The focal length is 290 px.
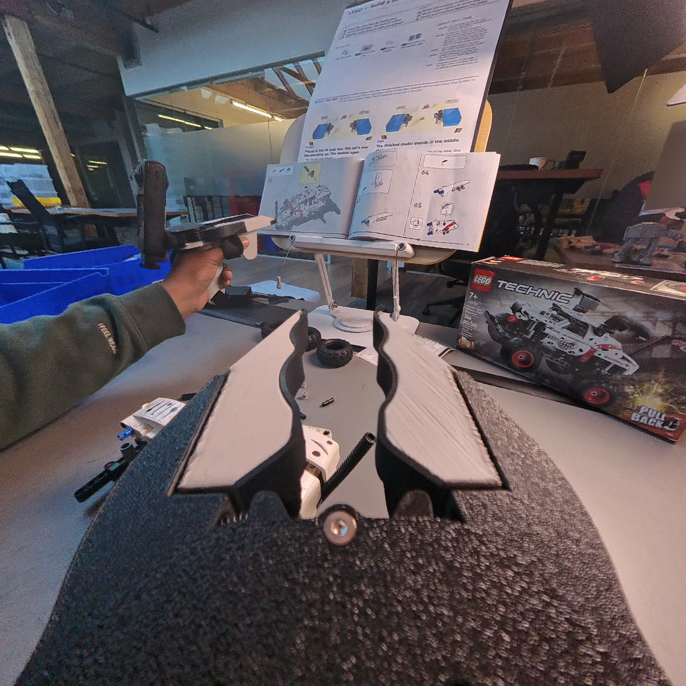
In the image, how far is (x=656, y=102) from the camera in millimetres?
2518

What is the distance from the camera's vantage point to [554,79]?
9.577 ft

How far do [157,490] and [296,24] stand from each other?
4.961m

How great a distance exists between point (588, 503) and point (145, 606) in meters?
0.318

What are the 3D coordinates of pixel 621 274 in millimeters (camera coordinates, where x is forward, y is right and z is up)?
(341, 330, 81)

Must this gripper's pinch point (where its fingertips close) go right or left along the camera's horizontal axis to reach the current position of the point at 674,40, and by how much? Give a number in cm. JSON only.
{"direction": "right", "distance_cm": 37.9}

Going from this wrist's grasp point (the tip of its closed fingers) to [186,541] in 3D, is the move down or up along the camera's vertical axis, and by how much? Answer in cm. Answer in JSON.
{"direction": "down", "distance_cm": 5.1}

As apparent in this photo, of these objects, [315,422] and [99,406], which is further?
[99,406]

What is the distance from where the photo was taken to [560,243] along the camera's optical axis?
1.698m

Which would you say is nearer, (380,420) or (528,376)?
(380,420)

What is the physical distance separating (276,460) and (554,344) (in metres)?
0.406

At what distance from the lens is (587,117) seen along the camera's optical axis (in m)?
2.739

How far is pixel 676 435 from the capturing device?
0.292 m

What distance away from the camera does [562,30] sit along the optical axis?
2.805 m

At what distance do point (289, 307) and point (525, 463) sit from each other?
0.624 m

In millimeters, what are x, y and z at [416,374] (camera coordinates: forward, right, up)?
(94, 24, -10)

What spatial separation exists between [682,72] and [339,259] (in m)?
3.816

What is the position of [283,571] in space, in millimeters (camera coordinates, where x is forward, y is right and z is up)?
(46, -9, -37)

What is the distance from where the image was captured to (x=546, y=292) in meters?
0.355

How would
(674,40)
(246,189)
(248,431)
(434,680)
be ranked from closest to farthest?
(434,680), (248,431), (674,40), (246,189)

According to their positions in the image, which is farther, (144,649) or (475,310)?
(475,310)

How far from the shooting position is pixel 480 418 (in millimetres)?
79

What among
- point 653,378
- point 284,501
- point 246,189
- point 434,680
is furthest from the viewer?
point 246,189

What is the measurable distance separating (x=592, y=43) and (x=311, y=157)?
4218mm

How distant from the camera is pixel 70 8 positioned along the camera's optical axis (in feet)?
12.789

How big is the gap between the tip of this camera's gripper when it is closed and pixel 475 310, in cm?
34.8

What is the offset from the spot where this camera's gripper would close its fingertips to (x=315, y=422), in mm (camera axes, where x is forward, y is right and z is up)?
(172, -31, -104)
